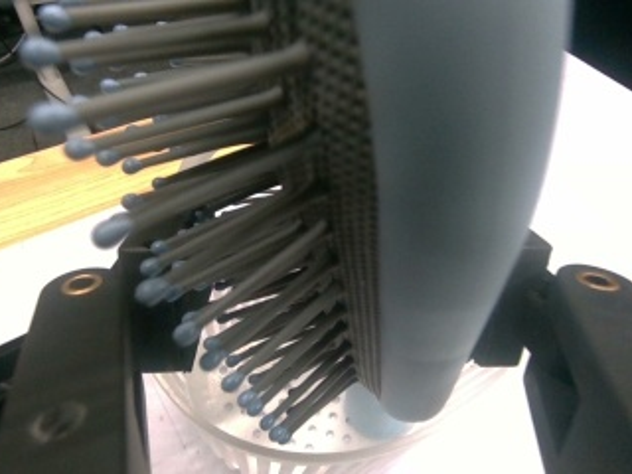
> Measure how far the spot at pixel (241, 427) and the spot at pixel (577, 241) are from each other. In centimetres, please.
25.4 centimetres
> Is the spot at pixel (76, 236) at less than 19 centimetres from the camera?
no
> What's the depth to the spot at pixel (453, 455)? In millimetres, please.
205 millimetres
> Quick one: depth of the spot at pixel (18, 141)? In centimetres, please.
116.0 centimetres
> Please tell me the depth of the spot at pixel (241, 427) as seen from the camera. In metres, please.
0.192 metres
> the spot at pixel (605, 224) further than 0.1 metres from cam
yes
